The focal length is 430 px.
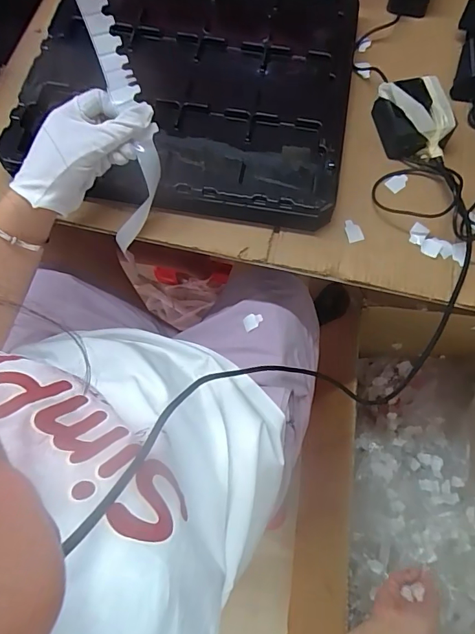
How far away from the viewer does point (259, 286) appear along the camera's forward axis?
56.5cm

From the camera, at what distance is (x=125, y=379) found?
1.473 ft

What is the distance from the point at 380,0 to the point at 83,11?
386mm

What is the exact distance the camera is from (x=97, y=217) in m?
0.493

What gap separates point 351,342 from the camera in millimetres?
760

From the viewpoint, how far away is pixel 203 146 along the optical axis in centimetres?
48.1

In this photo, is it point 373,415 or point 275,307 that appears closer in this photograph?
point 275,307

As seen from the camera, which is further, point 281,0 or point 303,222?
point 281,0

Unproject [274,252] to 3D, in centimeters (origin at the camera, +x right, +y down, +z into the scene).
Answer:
(4.1, -7.3, 47.6)

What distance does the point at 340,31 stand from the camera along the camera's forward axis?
0.559 metres

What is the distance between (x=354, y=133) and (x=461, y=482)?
64.4cm

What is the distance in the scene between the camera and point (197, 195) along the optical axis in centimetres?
45.9

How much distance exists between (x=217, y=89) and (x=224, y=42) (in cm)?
7.7

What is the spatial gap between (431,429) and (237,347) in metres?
0.572

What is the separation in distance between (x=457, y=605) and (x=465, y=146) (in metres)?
0.794

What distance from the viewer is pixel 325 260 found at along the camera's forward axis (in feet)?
1.531

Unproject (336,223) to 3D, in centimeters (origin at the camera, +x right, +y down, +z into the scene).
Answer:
(11.1, -10.5, 47.1)

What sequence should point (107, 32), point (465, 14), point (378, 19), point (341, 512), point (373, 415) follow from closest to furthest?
point (107, 32)
point (465, 14)
point (378, 19)
point (341, 512)
point (373, 415)

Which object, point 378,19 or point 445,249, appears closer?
point 445,249

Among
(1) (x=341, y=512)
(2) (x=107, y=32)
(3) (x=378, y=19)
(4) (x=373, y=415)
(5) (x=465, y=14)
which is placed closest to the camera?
(2) (x=107, y=32)

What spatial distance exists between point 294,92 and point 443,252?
0.248m

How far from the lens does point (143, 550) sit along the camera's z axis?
0.248 m

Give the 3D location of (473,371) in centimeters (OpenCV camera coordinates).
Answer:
(50.5, 11.4, 91.5)
